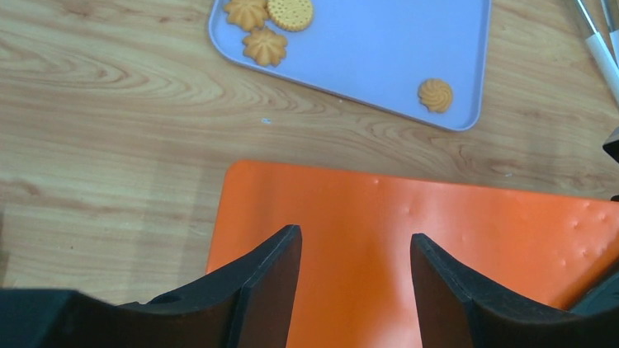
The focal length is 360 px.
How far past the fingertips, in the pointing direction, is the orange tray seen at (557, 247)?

47 millimetres

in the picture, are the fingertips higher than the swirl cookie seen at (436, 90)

no

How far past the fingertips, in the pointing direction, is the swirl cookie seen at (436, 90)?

275 millimetres

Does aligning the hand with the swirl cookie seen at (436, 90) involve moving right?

yes

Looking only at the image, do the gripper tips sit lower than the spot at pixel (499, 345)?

no

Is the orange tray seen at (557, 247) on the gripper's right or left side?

right

